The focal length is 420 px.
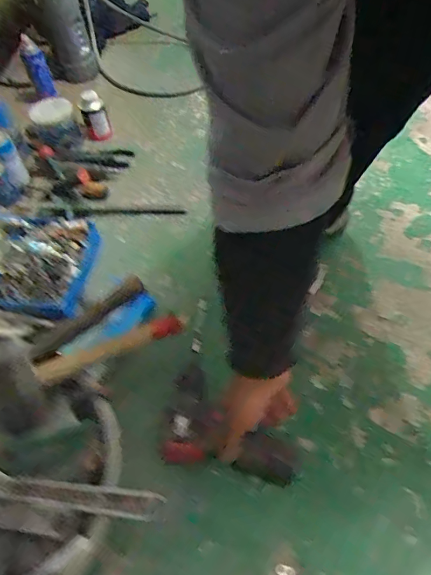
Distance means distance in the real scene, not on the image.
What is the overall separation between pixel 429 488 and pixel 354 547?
0.448 ft

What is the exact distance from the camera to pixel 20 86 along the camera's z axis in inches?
49.93

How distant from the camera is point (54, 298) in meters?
0.75

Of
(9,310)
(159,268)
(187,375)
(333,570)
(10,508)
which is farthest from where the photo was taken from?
(159,268)

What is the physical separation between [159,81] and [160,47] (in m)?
0.12

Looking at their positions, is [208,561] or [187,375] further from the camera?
[187,375]

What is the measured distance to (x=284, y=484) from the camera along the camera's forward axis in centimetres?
60.8

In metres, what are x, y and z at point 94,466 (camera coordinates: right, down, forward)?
(-0.151, 0.222, 0.522)

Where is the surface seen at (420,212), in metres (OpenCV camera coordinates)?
(0.448, -0.164, 0.907)

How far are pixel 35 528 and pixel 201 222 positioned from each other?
2.110 ft

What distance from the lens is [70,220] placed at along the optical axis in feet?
2.81

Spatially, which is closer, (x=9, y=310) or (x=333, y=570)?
(x=333, y=570)

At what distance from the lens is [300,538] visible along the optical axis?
57.3 cm

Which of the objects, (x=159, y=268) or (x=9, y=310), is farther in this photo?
(x=159, y=268)

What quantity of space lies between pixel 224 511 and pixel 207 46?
56.3 cm

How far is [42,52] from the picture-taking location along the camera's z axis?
3.710ft

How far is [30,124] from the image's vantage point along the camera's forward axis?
113.1 cm

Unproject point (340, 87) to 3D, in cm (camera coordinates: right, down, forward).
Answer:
(8.4, -13.3, 27.7)

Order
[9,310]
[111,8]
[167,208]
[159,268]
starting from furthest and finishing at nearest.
[111,8], [167,208], [159,268], [9,310]

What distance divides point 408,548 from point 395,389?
22.1 centimetres

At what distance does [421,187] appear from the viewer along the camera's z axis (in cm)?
94.6

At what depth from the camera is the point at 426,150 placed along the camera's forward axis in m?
1.02

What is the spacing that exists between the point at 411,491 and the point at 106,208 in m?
0.76
